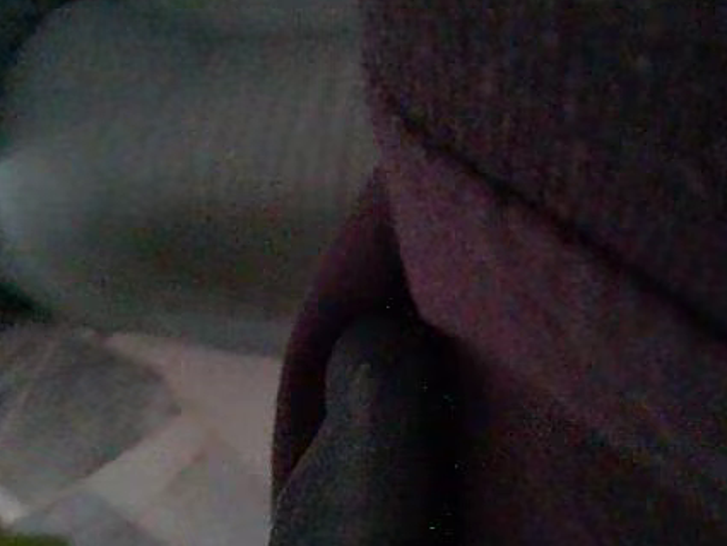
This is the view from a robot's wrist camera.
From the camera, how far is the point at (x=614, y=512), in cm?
Looks like 5.6 centimetres.
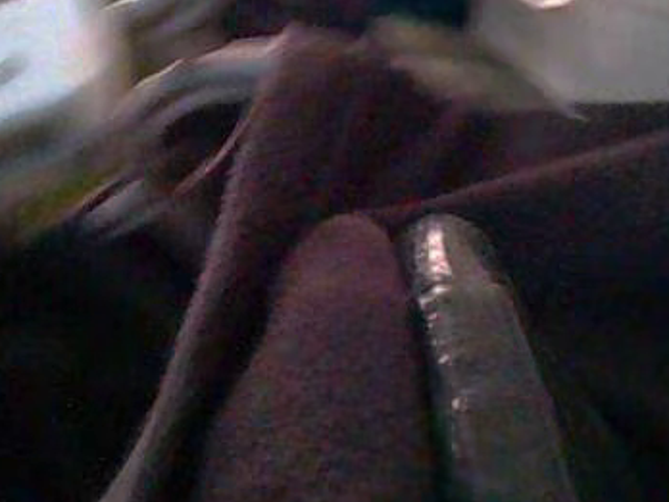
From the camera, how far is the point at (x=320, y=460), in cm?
Looks like 5.7 centimetres.
